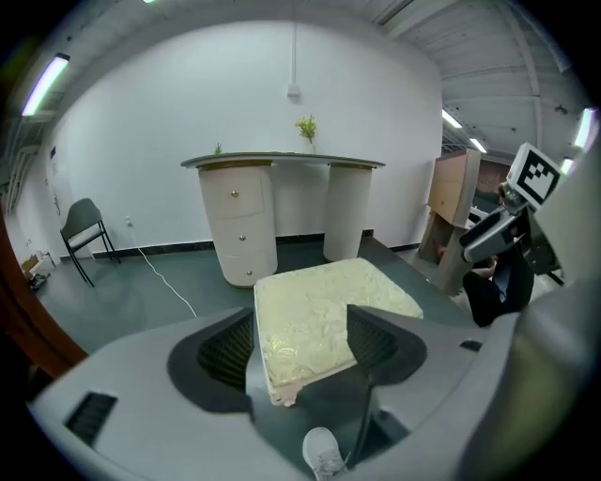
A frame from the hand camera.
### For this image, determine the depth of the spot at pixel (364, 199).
33.1 in

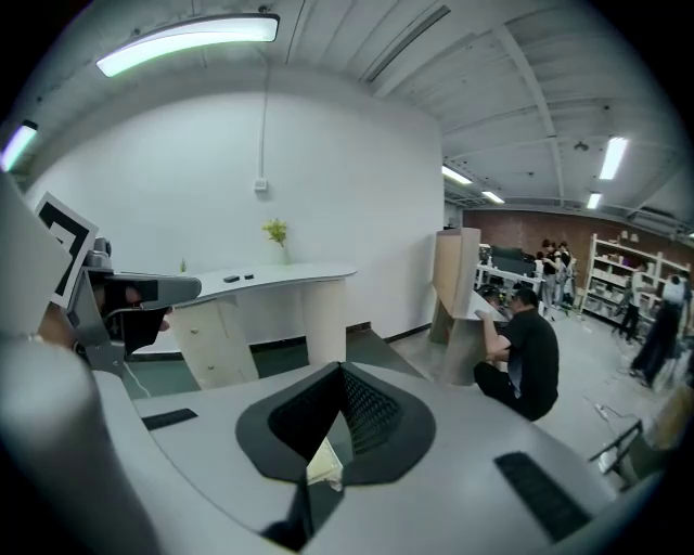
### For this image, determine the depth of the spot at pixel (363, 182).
47.9 in

